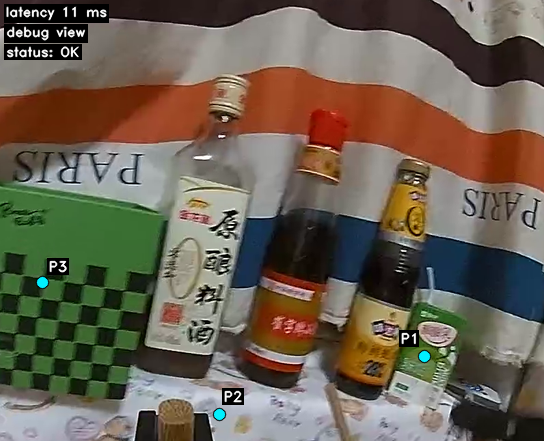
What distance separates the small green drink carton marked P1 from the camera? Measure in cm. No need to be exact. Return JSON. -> {"value_cm": 43}
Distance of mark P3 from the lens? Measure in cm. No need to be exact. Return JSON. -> {"value_cm": 23}
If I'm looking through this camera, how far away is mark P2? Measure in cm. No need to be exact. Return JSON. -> {"value_cm": 31}
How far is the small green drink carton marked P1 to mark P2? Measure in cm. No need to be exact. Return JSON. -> {"value_cm": 25}
